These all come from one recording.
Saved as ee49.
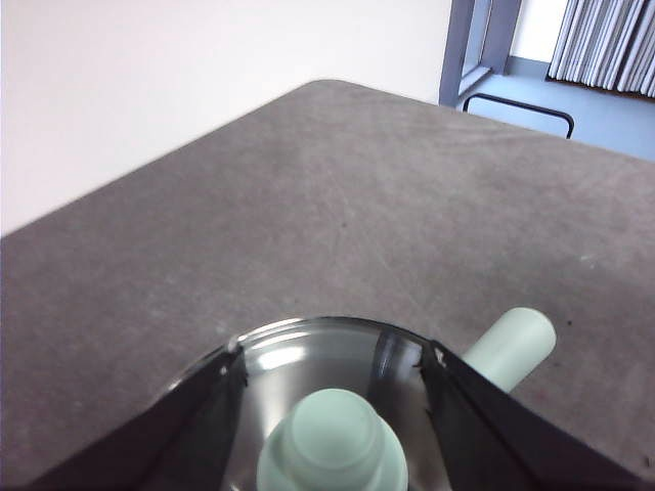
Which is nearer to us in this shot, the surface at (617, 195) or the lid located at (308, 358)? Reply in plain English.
The lid located at (308, 358) is the nearer one.

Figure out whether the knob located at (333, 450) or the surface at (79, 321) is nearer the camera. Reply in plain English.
The knob located at (333, 450) is the nearer one.

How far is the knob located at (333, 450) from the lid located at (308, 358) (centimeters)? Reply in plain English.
Best guess: 9.0 cm.

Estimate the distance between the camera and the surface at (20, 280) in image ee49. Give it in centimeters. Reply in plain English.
Somewhere near 45.8 cm.

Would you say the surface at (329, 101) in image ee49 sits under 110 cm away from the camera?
yep

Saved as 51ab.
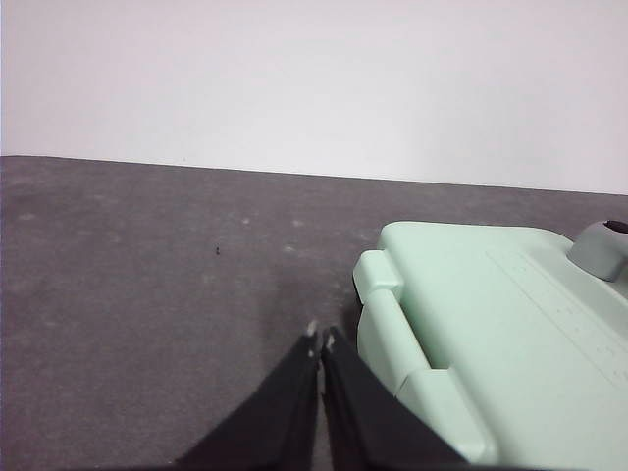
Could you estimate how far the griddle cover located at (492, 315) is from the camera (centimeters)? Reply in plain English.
Approximately 25.4 cm.

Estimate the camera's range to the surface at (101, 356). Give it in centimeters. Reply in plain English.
Maybe 31.3 cm.

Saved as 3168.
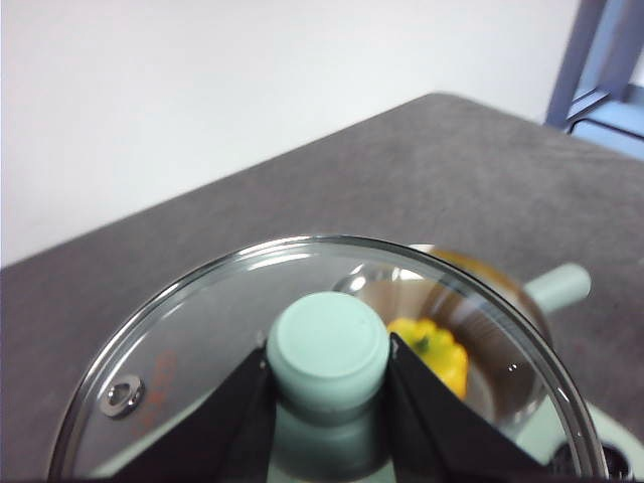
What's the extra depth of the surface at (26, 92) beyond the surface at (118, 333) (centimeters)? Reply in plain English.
Estimated 34.1 cm.

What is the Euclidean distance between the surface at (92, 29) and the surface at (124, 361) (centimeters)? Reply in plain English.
approx 49.6 cm

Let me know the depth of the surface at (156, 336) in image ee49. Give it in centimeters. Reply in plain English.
40.8 cm.

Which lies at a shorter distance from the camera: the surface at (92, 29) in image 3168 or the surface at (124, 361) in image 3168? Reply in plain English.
the surface at (124, 361) in image 3168

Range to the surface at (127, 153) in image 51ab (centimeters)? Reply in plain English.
68.9 cm, roughly.

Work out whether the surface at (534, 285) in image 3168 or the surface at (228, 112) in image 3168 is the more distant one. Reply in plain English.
Farther: the surface at (228, 112) in image 3168

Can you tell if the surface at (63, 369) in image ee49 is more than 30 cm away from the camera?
yep

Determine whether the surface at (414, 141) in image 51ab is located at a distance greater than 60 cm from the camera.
yep

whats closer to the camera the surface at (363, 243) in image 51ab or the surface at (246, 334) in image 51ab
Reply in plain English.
It's the surface at (246, 334) in image 51ab.

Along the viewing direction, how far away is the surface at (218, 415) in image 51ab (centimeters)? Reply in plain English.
About 28.0 cm.

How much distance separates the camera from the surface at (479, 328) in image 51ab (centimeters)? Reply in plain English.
It's about 24.2 cm away.

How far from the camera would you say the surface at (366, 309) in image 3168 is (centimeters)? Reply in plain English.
Estimated at 10.6 cm.

